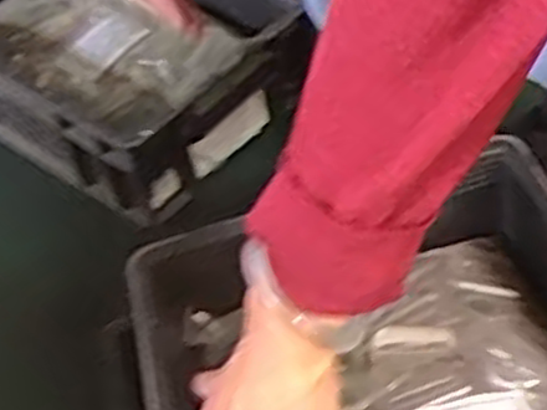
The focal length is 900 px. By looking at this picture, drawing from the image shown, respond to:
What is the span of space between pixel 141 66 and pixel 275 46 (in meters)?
0.13

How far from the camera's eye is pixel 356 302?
34.5 centimetres

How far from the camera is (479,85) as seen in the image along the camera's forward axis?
281 millimetres

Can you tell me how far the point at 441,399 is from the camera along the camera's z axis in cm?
46.0

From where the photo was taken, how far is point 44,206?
921 mm

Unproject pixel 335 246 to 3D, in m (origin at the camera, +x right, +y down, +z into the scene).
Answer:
(0.023, 0.015, 0.329)

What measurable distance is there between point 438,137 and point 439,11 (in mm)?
47

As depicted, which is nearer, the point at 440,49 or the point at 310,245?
the point at 440,49

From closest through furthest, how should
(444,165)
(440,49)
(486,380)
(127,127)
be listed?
(440,49)
(444,165)
(486,380)
(127,127)

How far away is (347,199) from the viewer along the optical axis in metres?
0.32

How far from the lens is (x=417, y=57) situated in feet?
0.91

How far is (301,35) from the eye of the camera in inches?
33.59

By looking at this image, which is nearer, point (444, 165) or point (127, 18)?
point (444, 165)

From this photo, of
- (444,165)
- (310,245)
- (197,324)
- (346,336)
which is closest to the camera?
(444,165)

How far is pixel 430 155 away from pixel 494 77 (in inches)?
1.39

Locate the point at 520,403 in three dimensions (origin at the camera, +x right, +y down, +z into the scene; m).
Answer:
(0.125, 0.101, 0.449)

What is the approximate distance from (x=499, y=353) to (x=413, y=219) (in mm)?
193

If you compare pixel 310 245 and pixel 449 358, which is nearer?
pixel 310 245

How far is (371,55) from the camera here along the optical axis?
0.28 metres

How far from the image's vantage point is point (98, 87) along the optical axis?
0.85m

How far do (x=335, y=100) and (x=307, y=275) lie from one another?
7.3cm

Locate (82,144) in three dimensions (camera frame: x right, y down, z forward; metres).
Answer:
(-0.164, -0.053, 0.801)

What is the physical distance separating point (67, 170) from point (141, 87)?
108 millimetres
